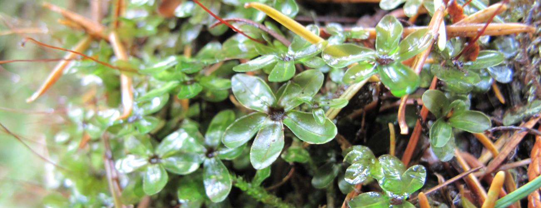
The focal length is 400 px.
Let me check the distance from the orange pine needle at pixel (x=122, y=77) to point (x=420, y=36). 40 mm
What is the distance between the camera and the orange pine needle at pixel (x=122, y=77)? 57 mm
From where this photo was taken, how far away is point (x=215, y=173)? 44 mm
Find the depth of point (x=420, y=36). 37 mm
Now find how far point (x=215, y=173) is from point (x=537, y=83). 38 mm
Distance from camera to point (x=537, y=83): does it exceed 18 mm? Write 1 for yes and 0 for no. 1
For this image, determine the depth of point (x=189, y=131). 47 mm
